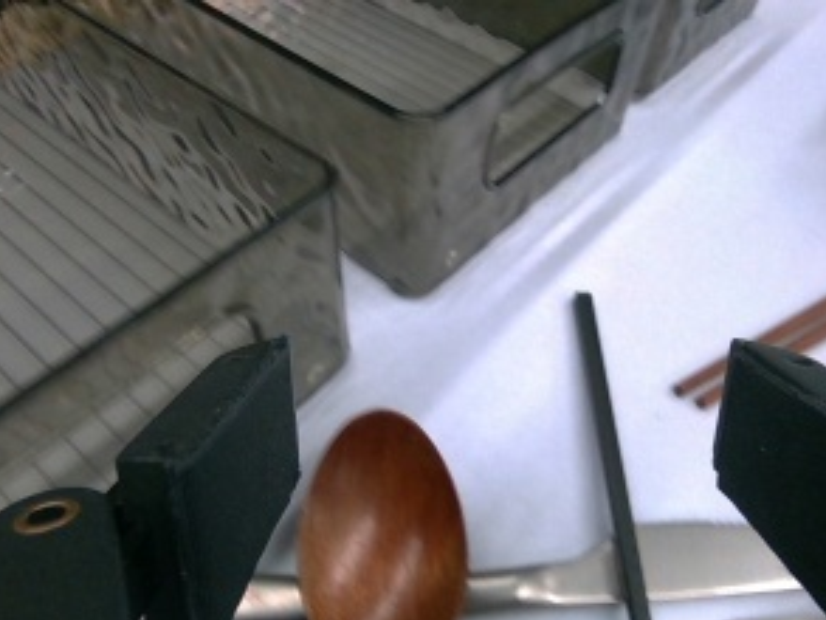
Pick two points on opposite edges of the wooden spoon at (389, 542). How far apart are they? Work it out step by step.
Actual size ≈ 4.2 cm
Edges: (300, 542), (466, 542)
Size in pixels = 466 − 300 = 166 px
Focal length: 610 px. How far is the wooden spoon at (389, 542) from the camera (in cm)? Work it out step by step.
Distance = focal length × actual size / size in pixels = 610 × 4.2 / 166 = 15.4 cm
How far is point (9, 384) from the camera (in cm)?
19.1
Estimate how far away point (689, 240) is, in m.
0.252
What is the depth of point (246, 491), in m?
0.078
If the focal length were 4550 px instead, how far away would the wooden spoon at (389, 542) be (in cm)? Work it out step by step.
Distance = focal length × actual size / size in pixels = 4550 × 4.2 / 166 = 115.1 cm
